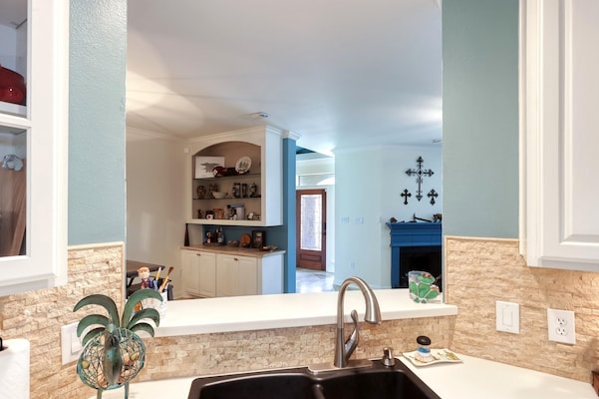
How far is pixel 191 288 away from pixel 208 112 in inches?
109

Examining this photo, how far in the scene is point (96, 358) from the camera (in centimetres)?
81

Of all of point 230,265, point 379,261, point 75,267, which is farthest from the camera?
point 379,261

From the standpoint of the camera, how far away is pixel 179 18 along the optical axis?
1.76 meters

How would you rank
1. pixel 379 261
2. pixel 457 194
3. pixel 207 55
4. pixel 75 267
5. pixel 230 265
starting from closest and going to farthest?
1. pixel 75 267
2. pixel 457 194
3. pixel 207 55
4. pixel 230 265
5. pixel 379 261

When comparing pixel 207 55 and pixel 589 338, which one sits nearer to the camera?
pixel 589 338

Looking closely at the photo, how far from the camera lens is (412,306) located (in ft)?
4.25

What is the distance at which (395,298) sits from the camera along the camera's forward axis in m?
1.45

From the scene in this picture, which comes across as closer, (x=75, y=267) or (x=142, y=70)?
(x=75, y=267)

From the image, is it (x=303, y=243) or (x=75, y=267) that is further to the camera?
(x=303, y=243)

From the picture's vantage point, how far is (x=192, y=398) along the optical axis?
967 millimetres

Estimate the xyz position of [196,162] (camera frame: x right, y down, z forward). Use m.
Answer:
(-1.66, -0.60, 5.01)

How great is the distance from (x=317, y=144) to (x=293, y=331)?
4376mm

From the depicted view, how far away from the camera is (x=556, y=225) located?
875 millimetres

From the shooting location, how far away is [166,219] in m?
4.82

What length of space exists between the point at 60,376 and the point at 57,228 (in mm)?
517

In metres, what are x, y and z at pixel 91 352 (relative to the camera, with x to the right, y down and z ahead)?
(-0.54, 0.40, 0.81)

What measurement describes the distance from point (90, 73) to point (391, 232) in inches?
193

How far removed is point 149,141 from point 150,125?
0.47 metres

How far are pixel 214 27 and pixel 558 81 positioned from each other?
1722mm

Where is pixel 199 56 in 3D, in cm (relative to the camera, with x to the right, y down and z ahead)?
(-70, -101, 219)

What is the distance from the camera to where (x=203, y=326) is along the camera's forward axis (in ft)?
3.59

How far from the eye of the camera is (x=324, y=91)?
2.87 meters
